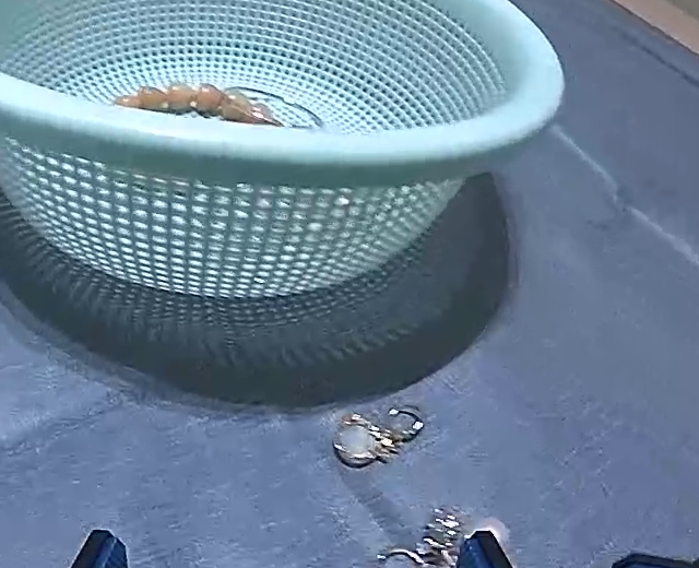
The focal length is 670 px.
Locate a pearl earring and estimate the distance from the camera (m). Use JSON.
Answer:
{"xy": [427, 555], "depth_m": 0.154}

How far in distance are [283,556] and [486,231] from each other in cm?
15.2

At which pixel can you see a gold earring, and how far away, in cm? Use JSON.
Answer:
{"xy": [378, 434], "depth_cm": 17.9}

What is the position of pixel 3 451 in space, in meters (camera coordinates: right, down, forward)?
(-0.086, 0.040, 0.149)

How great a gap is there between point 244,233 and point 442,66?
0.449ft

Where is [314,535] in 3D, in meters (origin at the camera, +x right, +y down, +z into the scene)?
(-0.008, 0.060, 0.153)

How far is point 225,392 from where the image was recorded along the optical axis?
0.586 ft

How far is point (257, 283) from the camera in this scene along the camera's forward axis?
0.183 metres

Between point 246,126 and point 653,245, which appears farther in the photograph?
point 653,245

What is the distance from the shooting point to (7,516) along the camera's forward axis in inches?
5.41

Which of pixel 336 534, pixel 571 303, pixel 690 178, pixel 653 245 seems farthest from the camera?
pixel 690 178

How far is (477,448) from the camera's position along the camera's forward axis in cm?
18.2

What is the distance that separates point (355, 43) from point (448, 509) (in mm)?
204

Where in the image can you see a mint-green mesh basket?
(236, 24)

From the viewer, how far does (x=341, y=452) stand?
0.172m

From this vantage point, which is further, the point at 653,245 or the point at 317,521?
the point at 653,245

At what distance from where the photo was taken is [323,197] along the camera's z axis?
0.512 ft

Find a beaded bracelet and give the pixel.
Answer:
[209,104]

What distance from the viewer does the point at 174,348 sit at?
18.5cm

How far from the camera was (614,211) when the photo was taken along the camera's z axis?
28.8 centimetres

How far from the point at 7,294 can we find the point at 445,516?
0.460 feet
